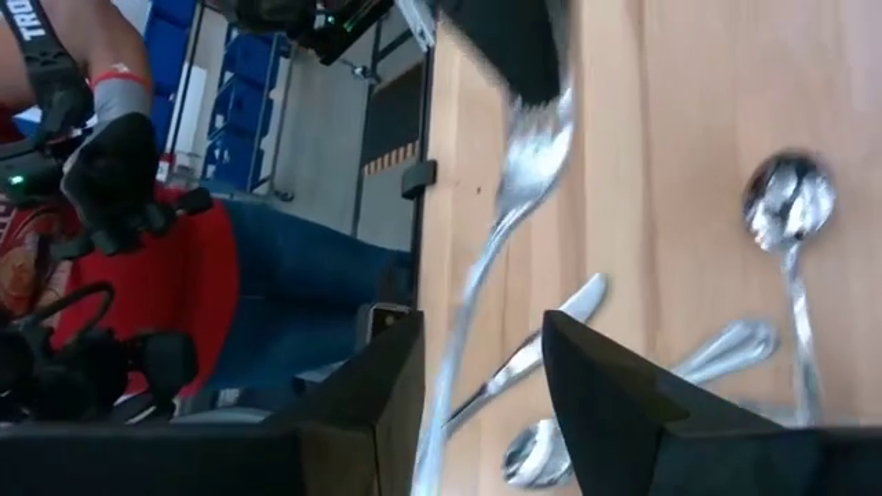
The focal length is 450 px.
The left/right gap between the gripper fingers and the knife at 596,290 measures 0.09m to the right.
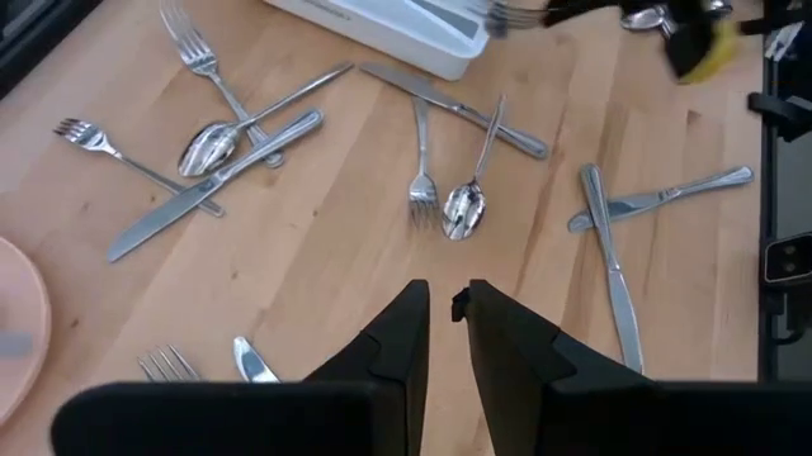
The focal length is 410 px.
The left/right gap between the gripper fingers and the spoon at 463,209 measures 0.04m to the right.
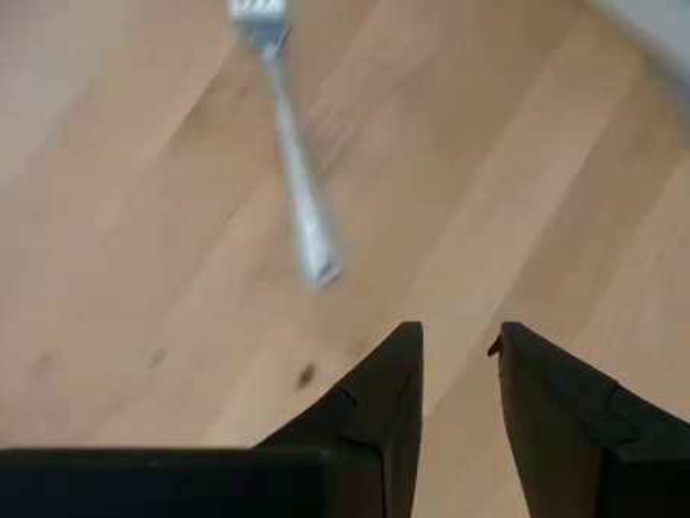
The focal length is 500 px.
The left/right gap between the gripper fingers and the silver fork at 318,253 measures 0.06m to the left.
